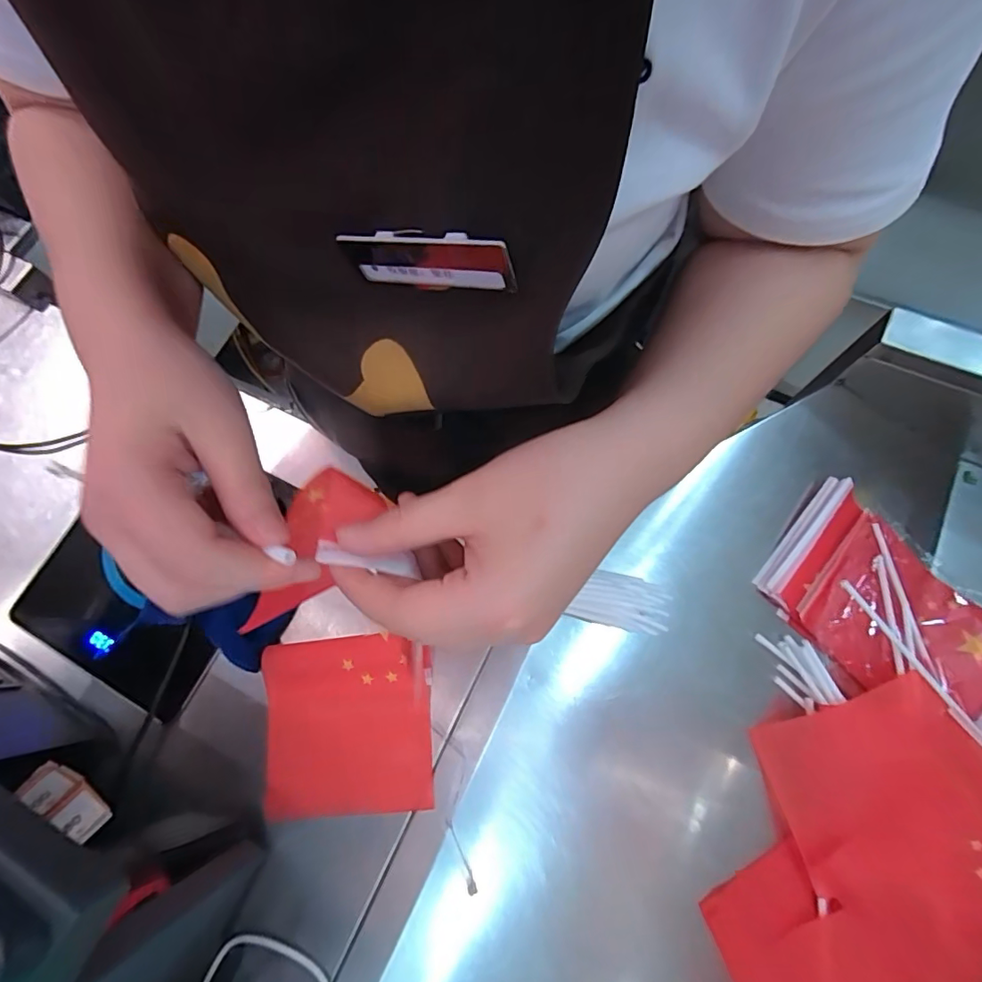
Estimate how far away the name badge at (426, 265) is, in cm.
19.2
